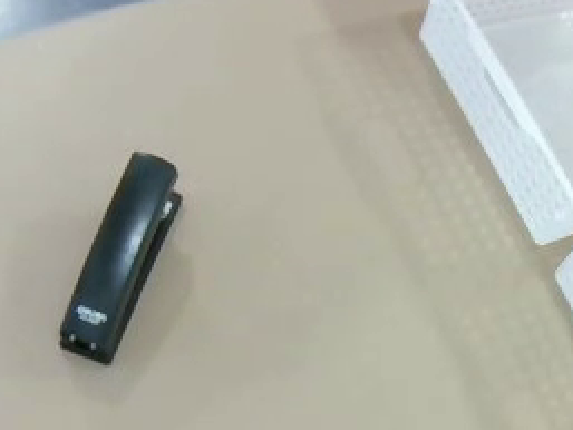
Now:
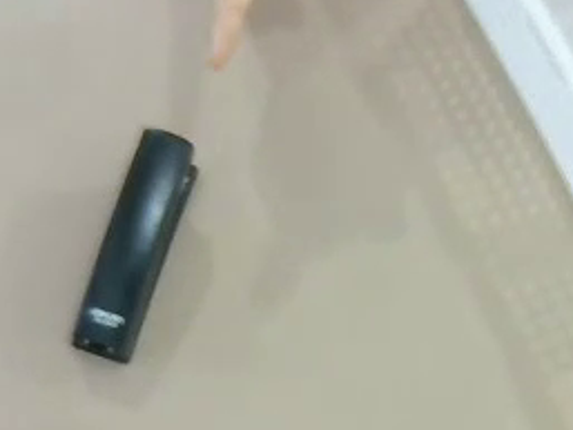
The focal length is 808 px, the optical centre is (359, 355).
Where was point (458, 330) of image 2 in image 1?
[417, 351]
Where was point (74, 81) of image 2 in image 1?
[75, 119]
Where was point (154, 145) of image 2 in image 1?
[142, 167]
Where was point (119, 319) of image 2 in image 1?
[102, 317]
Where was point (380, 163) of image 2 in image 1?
[348, 200]
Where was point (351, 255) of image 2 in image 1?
[318, 280]
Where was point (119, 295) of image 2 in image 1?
[103, 294]
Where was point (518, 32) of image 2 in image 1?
[476, 83]
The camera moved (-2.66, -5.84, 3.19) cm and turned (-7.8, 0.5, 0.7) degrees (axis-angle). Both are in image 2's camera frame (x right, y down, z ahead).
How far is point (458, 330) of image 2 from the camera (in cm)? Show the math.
Match in image 1: (417, 351)
Lens distortion: small
Corrected for the turn = (417, 351) rotated by (7.8, -0.5, -0.7) degrees = (410, 240)
Parallax in y = 240 - 330 = -90 px
Pixels from centre = 240 - 355 = -115 px
Depth = (focal length * move down - pixels from centre * move ahead) / parallax = (808 * (-5.84) - (-115) * 3.19) / (-90) = (-4718.72 - (-366.85)) / (-90) = -4351.87 / (-90) = 48.4 cm
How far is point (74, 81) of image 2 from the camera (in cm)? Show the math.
Match in image 1: (75, 119)
Lens distortion: too large to triangulate
Depth by eye: about 44.1 cm
